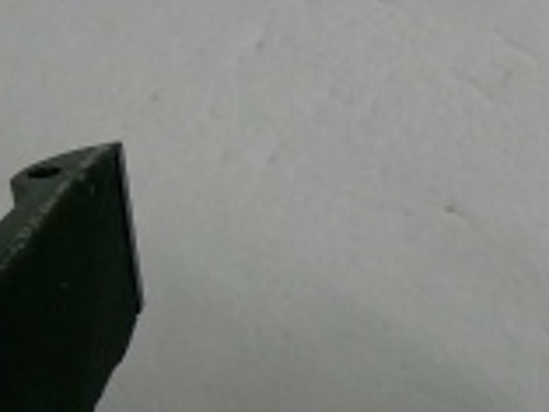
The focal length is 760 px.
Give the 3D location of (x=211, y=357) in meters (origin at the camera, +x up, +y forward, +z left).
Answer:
(-0.026, 0.129, 0.010)

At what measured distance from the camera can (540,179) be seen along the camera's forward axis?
0.513 feet

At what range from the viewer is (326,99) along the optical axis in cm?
16.6

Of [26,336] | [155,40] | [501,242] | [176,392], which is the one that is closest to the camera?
[26,336]

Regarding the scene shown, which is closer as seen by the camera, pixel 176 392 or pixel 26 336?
pixel 26 336

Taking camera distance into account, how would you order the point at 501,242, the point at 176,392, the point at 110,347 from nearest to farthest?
the point at 110,347 → the point at 176,392 → the point at 501,242

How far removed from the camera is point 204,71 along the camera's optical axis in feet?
0.554

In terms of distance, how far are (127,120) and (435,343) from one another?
0.076m

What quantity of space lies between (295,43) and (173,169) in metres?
0.045

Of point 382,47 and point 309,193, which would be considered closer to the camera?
point 309,193

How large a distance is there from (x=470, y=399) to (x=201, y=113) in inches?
3.13

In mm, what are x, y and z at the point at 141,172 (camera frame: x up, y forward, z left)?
(6, 152, 25)

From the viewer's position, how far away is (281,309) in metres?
0.135

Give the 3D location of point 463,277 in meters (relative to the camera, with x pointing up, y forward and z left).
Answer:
(-0.014, 0.141, -0.036)

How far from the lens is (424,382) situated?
0.128 meters

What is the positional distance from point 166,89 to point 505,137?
7.4 centimetres

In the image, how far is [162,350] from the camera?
129 millimetres

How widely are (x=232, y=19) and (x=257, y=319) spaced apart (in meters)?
0.078

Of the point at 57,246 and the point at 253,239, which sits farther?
the point at 253,239

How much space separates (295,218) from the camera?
0.147 metres

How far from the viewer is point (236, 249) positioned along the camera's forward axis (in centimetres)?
14.2

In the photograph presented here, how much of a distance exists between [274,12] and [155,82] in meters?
0.035

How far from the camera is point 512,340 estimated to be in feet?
0.438
